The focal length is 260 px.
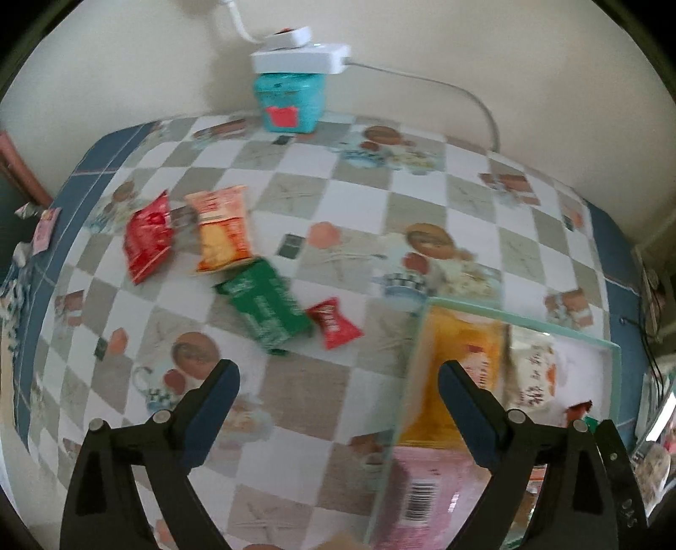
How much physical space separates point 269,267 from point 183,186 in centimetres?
19.5

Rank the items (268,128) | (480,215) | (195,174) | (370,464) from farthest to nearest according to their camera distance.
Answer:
(268,128) > (195,174) > (480,215) > (370,464)

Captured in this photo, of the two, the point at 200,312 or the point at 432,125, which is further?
the point at 432,125

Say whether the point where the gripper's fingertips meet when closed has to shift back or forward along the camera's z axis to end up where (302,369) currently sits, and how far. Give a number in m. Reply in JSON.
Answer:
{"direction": "forward", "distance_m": 0.066}

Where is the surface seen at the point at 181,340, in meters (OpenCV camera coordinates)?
(-0.141, 0.045, 0.202)

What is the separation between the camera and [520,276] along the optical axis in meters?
0.229

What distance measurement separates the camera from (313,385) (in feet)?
0.631

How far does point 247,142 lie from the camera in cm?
30.1

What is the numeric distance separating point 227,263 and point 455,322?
0.620ft

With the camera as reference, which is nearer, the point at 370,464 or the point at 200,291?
the point at 370,464

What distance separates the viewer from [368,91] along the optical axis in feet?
0.935

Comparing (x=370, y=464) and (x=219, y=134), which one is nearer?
(x=370, y=464)

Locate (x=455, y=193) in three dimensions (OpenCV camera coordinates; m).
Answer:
(0.140, -0.114, 0.268)

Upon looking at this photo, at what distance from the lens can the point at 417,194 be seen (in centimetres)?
26.4

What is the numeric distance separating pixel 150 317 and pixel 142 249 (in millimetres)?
68

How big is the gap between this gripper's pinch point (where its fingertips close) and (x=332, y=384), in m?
0.073

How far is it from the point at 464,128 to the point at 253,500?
0.506 metres

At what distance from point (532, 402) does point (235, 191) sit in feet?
1.106

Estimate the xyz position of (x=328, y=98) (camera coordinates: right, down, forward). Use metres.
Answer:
(-0.012, -0.284, 0.307)

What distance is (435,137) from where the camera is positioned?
305mm

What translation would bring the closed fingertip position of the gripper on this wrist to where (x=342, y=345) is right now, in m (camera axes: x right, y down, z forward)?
(0.005, 0.008, 0.074)

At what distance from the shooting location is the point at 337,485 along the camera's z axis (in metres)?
0.161

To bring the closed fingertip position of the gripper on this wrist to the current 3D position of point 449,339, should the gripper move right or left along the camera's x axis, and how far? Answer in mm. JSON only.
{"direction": "right", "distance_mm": 81}

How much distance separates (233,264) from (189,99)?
1.252ft

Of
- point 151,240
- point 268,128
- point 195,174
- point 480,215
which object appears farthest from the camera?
point 268,128

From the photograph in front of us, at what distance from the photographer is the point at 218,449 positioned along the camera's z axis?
0.169 metres

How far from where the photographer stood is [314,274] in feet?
0.743
